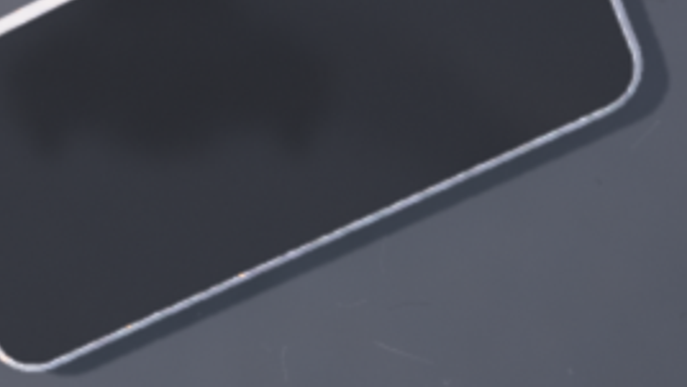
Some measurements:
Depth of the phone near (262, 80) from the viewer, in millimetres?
~253 millimetres

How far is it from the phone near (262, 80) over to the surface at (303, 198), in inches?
~1.0 inches

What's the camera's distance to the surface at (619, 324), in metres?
~0.287 metres

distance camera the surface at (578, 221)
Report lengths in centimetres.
~27.9 centimetres

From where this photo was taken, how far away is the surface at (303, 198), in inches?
~10.3 inches

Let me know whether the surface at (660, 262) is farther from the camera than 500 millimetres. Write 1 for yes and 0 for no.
0

